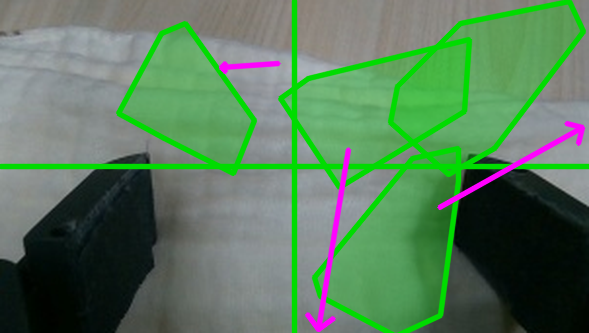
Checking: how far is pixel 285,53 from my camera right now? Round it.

5 inches

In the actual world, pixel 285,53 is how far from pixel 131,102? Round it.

2 inches

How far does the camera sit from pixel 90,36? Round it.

5 inches

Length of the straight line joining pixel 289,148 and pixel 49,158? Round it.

2 inches

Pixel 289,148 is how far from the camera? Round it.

4 inches

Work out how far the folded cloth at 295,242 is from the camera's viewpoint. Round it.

3 inches

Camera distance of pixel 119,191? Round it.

3 inches

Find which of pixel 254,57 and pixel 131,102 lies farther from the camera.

pixel 254,57

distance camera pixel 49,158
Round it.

4 inches

